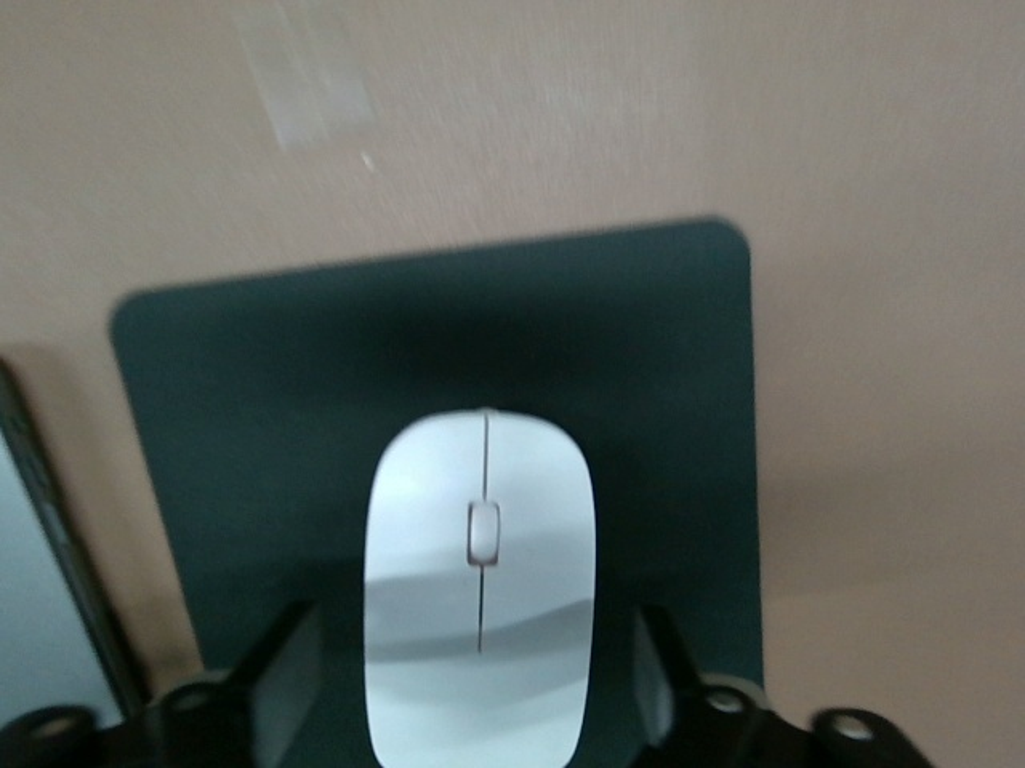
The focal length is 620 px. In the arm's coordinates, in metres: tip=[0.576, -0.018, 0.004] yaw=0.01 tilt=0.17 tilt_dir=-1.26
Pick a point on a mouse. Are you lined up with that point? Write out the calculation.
Mouse: pixel (478, 556)
Going straight down, the gripper lands at: (478, 625)
Error right in the picture ≈ 0.000 m
Error up in the picture ≈ 0.022 m
Picture right, in the arm's axes = (cos(yaw), sin(yaw)) = (cos(0.01), sin(0.01)) = (1.000, 0.010)
Picture up, in the arm's axes = (-sin(yaw), cos(yaw)) = (-0.010, 1.000)
Move = error right × picture right + error up × picture up = 0.000 × (1.000, 0.010) + 0.022 × (-0.010, 1.000) = (0.000, 0.022) m
New position = tip + move = (0.576, -0.018) + (0.000, 0.022) = (0.576, 0.004) m
Length of the move = √(0.000² + 0.022²) = 0.022 m
Lined up (within 0.02 m)? 0.022 ≥ 0.02, so no
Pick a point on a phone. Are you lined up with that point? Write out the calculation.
Phone: pixel (66, 652)
Going straight down, the gripper lands at: (478, 625)
Error right in the picture ≈ -0.108 m
Error up in the picture ≈ -0.003 m
Picture right, in the arm's axes = (cos(yaw), sin(yaw)) = (cos(0.01), sin(0.01)) = (1.000, 0.010)
Picture up, in the arm's axes = (-sin(yaw), cos(yaw)) = (-0.010, 1.000)
Move = error right × picture right + error up × picture up = -0.108 × (1.000, 0.010) + (-0.003) × (-0.010, 1.000) = (-0.108, -0.004) m
New position = tip + move = (0.576, -0.018) + (-0.108, -0.004) = (0.468, -0.022) m
Length of the move = √((-0.108)² + (-0.004)²) = 0.108 m
Lined up (within 0.02 m)? 0.108 ≥ 0.02, so no
